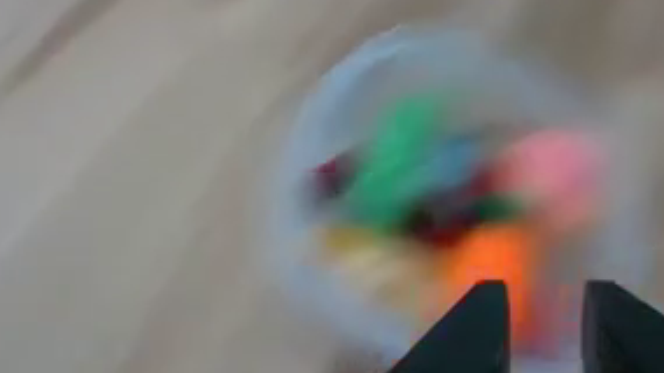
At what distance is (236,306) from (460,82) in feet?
0.497

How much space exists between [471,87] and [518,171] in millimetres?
50

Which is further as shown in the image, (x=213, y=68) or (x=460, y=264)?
(x=213, y=68)

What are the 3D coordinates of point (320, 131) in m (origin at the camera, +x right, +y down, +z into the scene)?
(-0.004, -0.027, 0.381)

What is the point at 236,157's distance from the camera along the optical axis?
0.370 meters

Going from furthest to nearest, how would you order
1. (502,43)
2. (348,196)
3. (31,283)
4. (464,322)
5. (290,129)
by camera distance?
1. (502,43)
2. (290,129)
3. (348,196)
4. (31,283)
5. (464,322)

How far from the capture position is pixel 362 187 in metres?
0.354

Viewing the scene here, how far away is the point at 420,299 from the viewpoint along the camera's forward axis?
31.2cm

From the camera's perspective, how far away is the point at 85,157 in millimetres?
353

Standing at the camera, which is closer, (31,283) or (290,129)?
(31,283)

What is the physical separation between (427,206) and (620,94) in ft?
0.636

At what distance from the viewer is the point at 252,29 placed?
16.14 inches

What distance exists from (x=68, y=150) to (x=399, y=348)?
16.7cm

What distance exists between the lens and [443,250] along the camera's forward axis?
0.333 metres

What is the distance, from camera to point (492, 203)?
0.348m

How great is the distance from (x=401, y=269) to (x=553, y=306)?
0.285 ft

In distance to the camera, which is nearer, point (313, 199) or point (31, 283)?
point (31, 283)

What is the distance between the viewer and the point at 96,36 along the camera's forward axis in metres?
0.385

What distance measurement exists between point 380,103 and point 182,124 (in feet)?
0.306

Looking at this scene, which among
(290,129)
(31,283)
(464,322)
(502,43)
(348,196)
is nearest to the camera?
(464,322)

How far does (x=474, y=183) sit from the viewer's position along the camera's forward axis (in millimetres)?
352

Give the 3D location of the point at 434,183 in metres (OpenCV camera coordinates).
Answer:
(0.048, -0.002, 0.349)

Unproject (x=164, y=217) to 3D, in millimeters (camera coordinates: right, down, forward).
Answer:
(-70, 14, 347)
